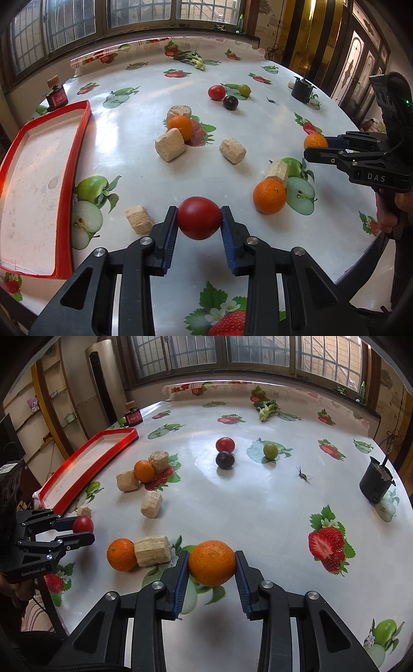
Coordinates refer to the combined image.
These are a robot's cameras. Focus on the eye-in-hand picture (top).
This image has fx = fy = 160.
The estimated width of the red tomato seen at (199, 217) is 31 millimetres.
